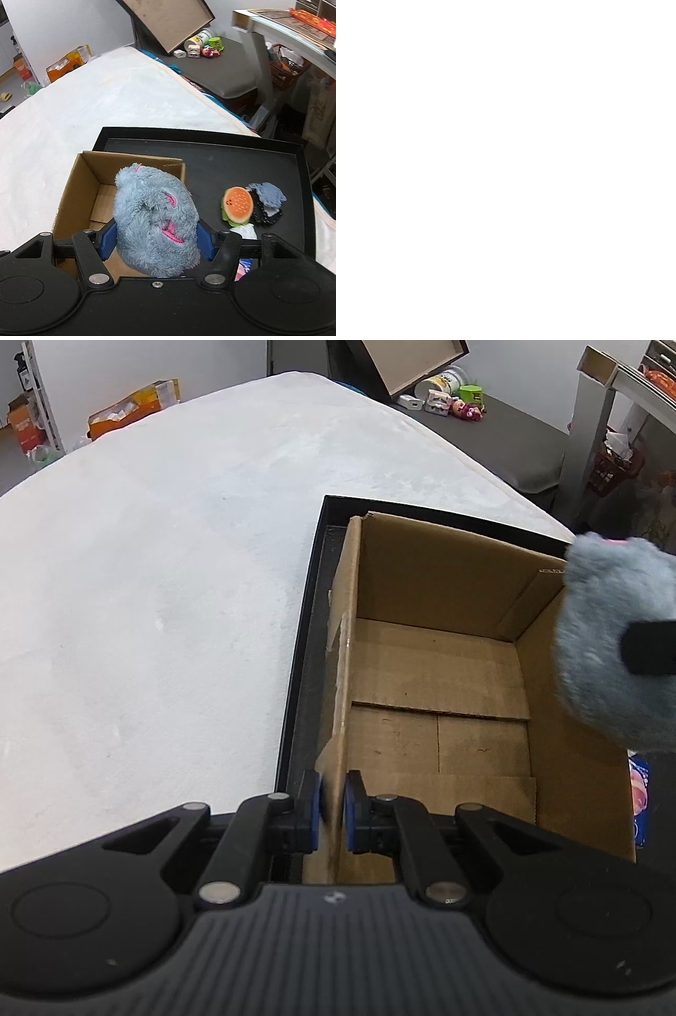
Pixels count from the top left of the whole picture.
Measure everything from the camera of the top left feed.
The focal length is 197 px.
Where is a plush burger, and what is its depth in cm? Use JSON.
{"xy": [237, 205], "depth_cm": 27.8}
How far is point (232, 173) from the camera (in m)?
0.334
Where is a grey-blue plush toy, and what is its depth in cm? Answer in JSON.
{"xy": [155, 219], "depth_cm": 12.0}
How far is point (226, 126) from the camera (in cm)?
38.0
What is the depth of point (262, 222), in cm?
27.0
